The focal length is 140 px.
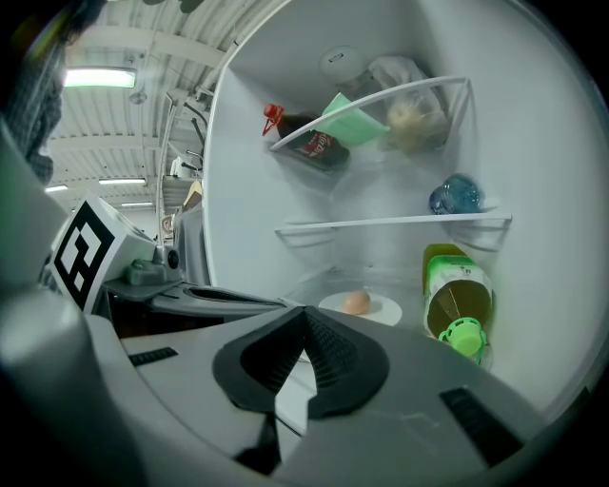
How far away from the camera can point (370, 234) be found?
0.462 metres

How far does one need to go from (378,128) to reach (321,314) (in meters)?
0.358

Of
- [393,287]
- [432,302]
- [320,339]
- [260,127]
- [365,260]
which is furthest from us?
[365,260]

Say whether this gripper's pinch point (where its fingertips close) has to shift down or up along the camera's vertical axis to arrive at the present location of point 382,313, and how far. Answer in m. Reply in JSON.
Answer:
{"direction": "down", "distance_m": 0.086}

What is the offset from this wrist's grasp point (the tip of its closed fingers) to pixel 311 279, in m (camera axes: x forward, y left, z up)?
(0.329, -0.025, -0.066)

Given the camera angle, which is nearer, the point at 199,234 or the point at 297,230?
the point at 297,230

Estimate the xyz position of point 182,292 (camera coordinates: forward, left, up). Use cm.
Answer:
(9.1, 9.9, -4.2)

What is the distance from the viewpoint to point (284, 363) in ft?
0.260

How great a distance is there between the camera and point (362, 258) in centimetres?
48.6

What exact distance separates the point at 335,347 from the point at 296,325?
0.106 ft

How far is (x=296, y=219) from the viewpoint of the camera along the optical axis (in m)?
0.389

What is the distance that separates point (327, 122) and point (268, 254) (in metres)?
0.302

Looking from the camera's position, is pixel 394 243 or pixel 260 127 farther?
pixel 394 243

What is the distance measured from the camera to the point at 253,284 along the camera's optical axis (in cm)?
28.8

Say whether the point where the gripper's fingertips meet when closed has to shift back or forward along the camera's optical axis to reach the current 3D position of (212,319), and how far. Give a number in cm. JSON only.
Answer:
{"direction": "back", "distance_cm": 3.1}

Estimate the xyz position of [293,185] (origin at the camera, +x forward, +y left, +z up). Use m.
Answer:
(0.381, 0.034, 0.154)

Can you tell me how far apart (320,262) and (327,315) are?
15.31 inches

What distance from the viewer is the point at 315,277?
1.485 ft

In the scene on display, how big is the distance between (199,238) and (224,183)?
1.269 feet

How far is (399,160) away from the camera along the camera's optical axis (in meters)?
0.371

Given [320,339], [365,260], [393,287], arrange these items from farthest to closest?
[365,260] → [393,287] → [320,339]

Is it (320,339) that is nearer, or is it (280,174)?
(320,339)

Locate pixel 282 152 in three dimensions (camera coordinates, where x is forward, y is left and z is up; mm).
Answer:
(332, 60, 225)

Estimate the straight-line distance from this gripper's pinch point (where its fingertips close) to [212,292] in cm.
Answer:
8.8

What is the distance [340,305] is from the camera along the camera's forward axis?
0.283 meters

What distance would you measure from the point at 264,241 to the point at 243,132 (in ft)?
0.811

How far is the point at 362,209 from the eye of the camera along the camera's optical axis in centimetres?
47.0
